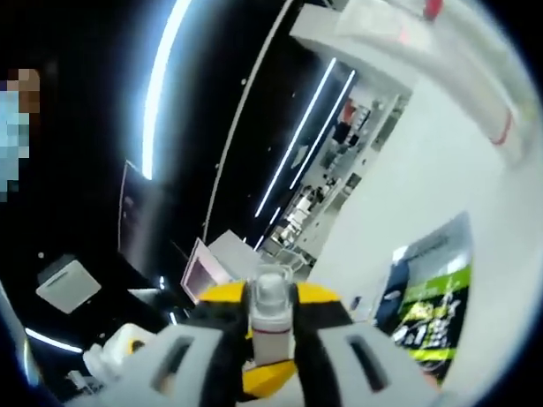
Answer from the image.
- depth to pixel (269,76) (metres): 2.55
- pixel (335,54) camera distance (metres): 2.01
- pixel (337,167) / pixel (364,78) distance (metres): 2.58
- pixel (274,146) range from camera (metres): 4.09
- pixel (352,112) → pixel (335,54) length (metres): 2.39
